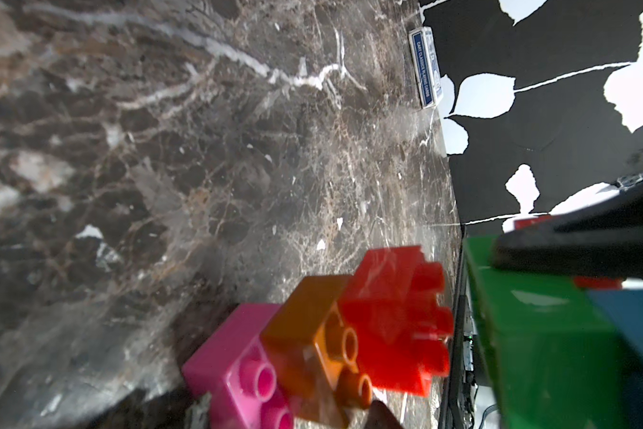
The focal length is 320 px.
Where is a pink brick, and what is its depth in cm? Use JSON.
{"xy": [228, 369], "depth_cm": 8.6}
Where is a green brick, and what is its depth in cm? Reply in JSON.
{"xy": [556, 353], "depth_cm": 6.2}
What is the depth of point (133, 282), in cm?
8.7
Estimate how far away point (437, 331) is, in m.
0.087
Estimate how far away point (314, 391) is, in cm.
8.9
